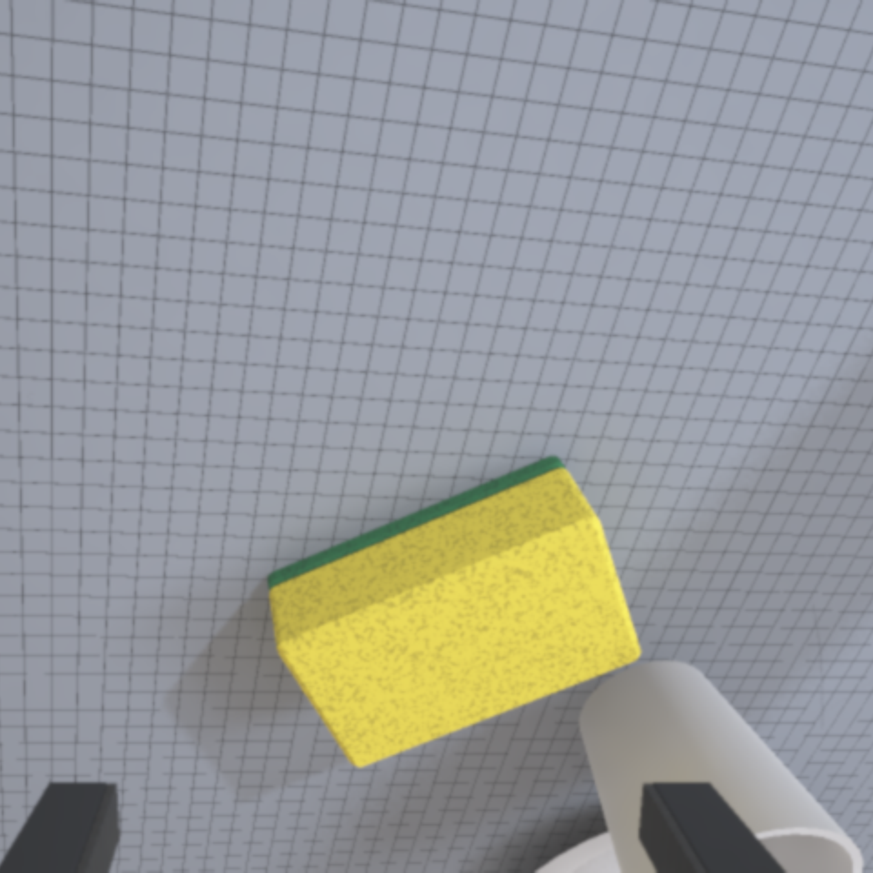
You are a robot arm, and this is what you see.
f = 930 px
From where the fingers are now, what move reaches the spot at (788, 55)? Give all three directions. 10.5 cm right, 12.2 cm up, 12.1 cm forward
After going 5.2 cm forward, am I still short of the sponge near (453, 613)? Yes
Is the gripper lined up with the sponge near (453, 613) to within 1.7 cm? No
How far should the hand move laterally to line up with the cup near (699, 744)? 11.6 cm right
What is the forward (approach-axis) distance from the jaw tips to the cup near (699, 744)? 15.3 cm
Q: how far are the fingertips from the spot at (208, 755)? 21.4 cm
